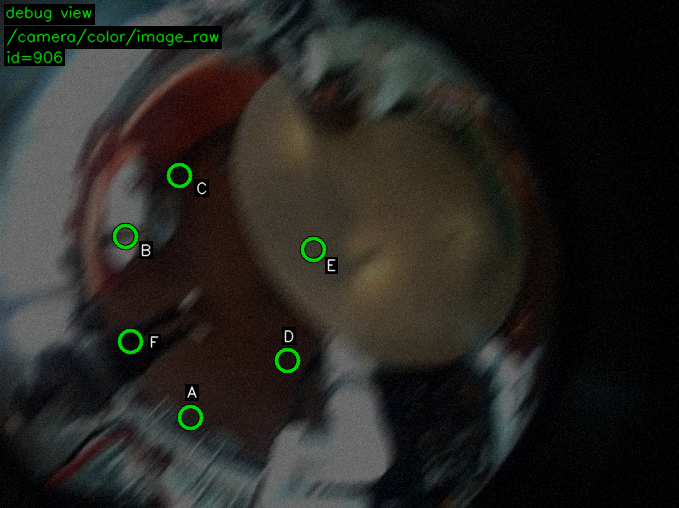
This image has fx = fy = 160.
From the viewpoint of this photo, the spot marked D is 1091 mm away.
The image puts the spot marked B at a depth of 460 mm.
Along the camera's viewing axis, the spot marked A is 990 mm out.
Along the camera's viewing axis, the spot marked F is 298 mm out.
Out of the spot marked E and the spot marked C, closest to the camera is the spot marked E.
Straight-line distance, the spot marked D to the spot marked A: 2526 mm.
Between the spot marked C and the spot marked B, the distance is 781 mm.
